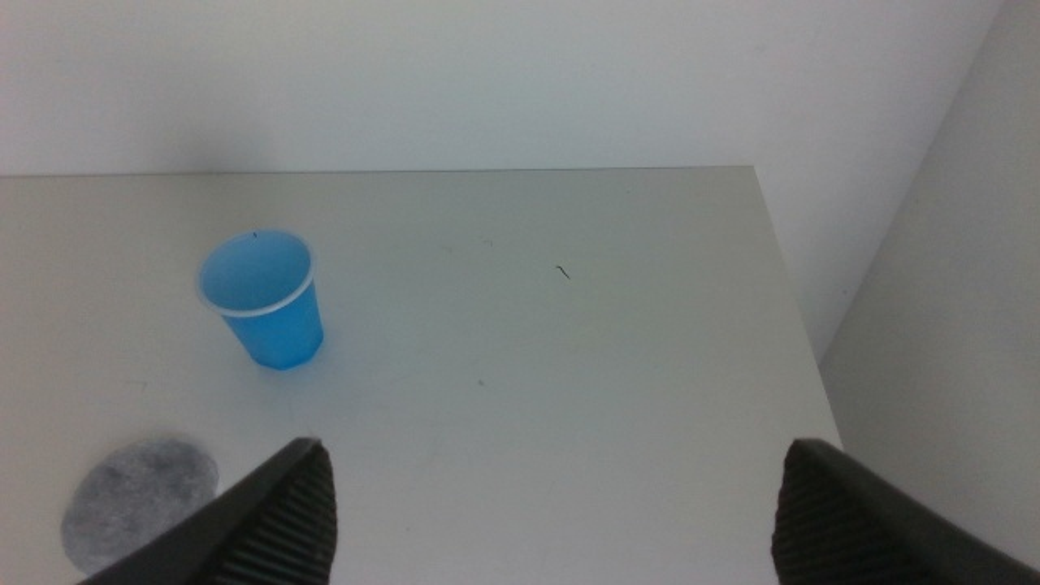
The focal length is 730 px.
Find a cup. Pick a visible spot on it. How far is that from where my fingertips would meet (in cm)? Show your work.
Where the fingertips would meet: pixel (561, 486), depth ≈ 11.9 cm
Cup: pixel (257, 268), depth ≈ 49.3 cm
Ahead = object depth - fingertip depth = 49.3 - 11.9 = 37.4 cm
Right of the fingertips ≈ -18.2 cm
Down from the fingertips ≈ -4.6 cm
Straight-line distance = sqrt(ahead^2 + right^2 + down^2) = sqrt(37.4^2 + (-18.2)^2 + (-4.6)^2) = 41.8 cm
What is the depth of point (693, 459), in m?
0.467
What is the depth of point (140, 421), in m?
0.489
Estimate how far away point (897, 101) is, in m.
0.608
